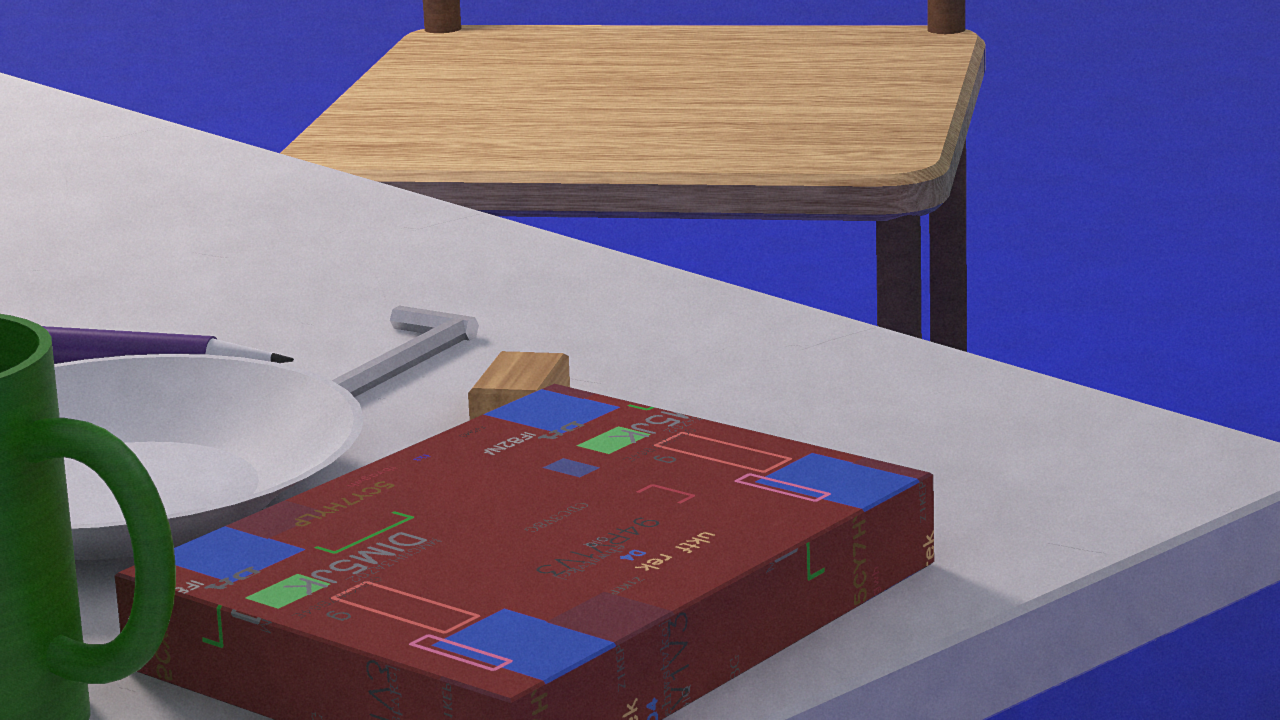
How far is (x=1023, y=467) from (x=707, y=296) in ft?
0.676

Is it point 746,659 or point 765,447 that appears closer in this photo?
point 746,659

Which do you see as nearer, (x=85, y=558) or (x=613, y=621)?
(x=613, y=621)

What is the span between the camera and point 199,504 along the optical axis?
3.072 ft

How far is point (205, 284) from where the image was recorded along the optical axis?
3.816 ft

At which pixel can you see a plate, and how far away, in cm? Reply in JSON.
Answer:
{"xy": [199, 438], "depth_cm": 98.8}

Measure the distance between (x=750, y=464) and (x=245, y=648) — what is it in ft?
0.538

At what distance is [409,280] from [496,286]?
0.115 ft

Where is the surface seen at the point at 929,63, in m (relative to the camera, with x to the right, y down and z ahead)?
(0.204, -0.208, 2.174)

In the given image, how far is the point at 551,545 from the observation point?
83.1 centimetres

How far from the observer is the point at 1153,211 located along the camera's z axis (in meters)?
3.423

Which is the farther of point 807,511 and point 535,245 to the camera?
point 535,245

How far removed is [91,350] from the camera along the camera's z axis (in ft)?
3.505

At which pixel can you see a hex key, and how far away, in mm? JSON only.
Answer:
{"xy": [412, 351], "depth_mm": 1060}

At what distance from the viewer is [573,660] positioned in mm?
760

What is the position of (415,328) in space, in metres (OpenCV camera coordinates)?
(-0.080, -0.011, 1.097)

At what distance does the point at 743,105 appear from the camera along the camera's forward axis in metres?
2.082

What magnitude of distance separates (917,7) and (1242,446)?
11.576ft

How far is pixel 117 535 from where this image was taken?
88.7 centimetres
